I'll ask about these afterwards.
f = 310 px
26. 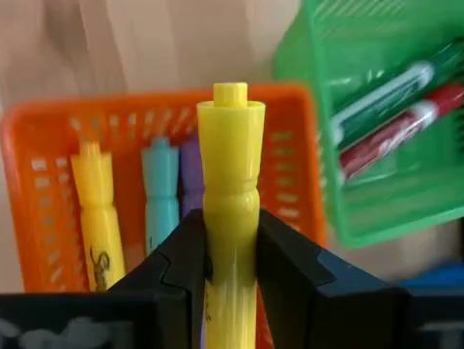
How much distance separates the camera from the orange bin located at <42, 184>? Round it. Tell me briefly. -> Approximately 0.11m.
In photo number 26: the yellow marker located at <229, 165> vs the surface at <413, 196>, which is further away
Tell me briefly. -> The surface at <413, 196> sits farther back.
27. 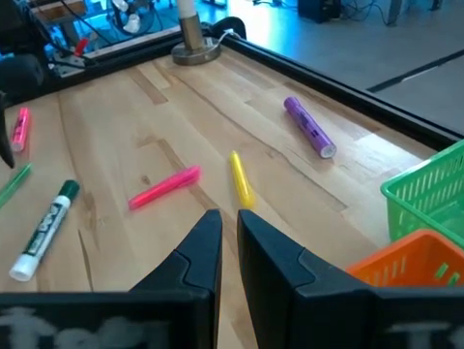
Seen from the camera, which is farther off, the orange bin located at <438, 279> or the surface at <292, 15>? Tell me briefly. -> The farther one is the surface at <292, 15>.
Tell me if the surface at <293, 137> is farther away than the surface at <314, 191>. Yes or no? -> yes
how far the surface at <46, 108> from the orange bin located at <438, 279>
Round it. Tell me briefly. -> roughly 0.59m
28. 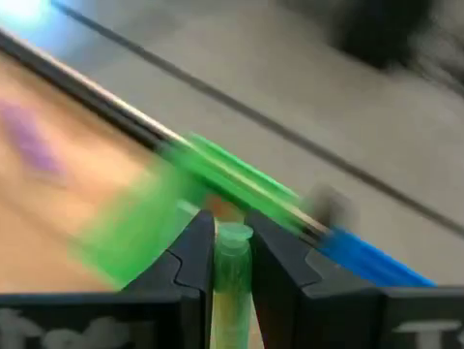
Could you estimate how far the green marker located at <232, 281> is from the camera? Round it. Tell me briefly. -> Its depth is about 0.09m.
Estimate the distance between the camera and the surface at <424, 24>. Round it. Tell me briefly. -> I'd say 2.14m.
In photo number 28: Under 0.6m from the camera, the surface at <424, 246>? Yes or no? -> no
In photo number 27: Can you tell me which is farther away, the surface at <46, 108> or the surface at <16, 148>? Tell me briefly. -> The surface at <46, 108>, it's more distant.
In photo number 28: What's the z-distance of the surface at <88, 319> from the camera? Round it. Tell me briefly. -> About 0.03m.
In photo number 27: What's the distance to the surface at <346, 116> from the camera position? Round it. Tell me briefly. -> Somewhere near 0.41m.
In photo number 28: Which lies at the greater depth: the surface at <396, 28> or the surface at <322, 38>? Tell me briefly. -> It would be the surface at <322, 38>.
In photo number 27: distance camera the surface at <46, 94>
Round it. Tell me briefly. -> The camera is 0.58m from the surface at <46, 94>.
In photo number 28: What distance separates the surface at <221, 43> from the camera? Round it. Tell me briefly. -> Somewhere near 2.15m.
